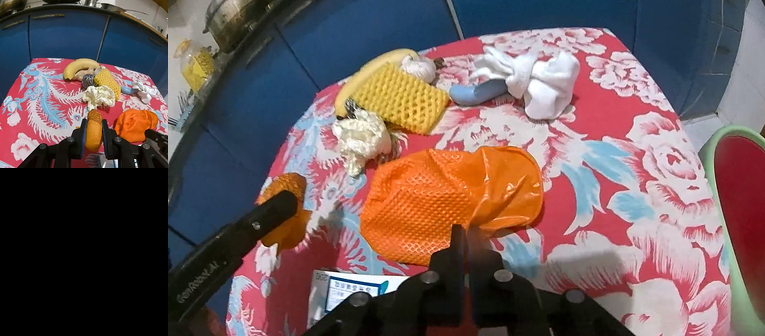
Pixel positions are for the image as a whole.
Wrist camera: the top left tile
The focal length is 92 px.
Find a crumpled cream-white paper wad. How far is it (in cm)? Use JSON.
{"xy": [99, 96], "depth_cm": 19.1}
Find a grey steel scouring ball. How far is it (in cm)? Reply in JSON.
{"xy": [88, 81], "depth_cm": 22.1}
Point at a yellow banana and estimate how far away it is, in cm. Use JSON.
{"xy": [81, 66], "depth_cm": 28.9}
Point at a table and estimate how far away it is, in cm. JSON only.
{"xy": [40, 109], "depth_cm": 17.8}
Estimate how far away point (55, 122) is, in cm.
16.8
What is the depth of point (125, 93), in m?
0.273
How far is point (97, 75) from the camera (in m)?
0.217
